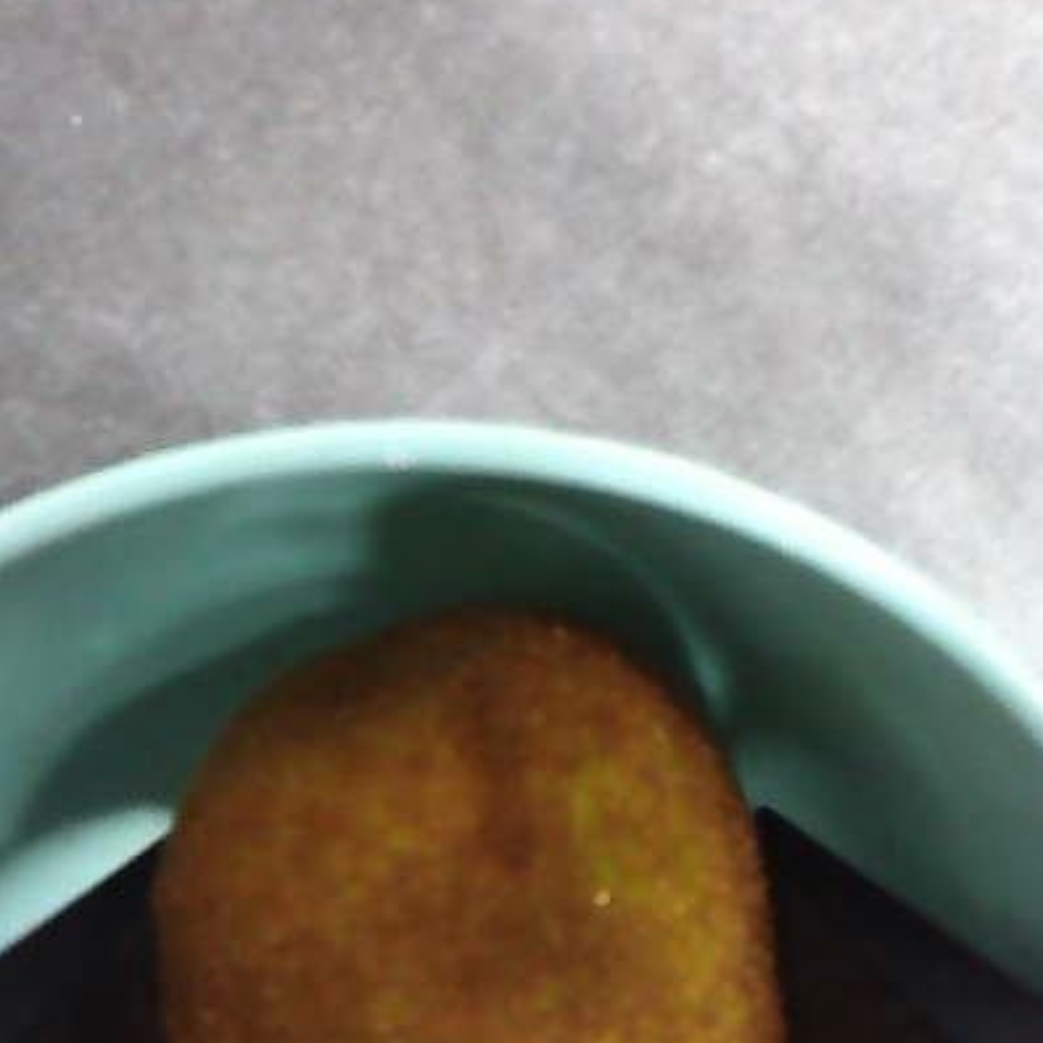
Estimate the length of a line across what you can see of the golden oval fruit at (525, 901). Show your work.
Physical span ≈ 5.1 cm
Opposite edges: (154, 901), (767, 901)
Span in the image = 767 − 154 = 613 px
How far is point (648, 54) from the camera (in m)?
0.13
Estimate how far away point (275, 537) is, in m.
0.10
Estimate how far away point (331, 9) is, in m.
0.12
